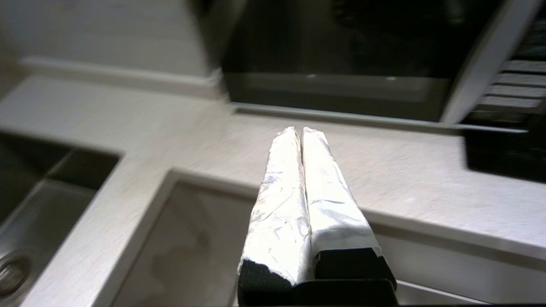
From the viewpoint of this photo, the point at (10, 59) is 727mm away.
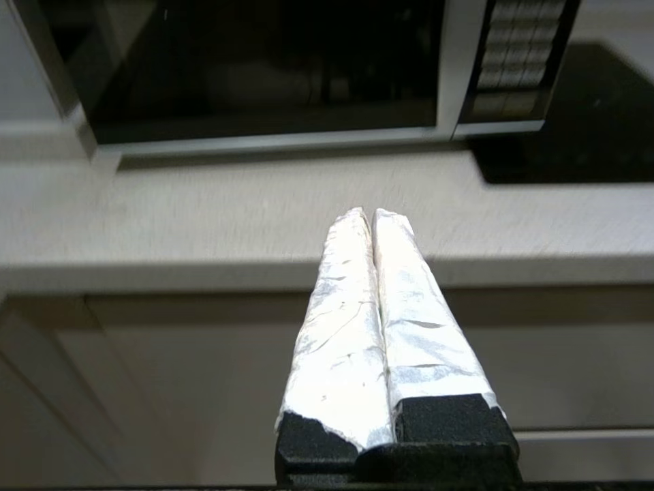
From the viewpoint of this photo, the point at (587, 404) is 515mm away.
